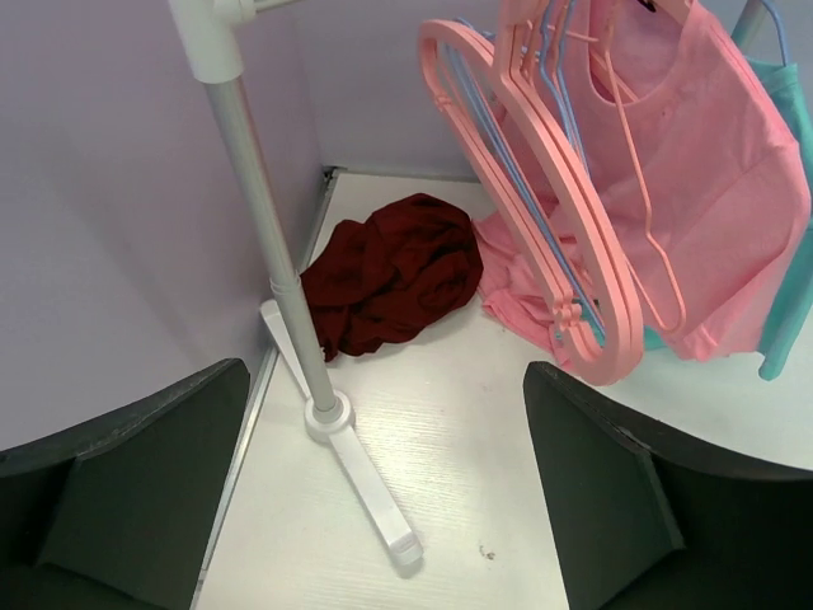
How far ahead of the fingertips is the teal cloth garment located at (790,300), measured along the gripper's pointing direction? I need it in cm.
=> about 19.1 centimeters
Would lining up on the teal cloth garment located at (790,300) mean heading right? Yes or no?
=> yes
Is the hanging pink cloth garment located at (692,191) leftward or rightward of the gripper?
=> right
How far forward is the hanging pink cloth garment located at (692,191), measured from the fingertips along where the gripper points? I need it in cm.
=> about 27.3 centimeters
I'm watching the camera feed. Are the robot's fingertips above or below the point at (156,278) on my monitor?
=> below
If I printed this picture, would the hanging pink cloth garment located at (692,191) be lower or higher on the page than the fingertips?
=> higher
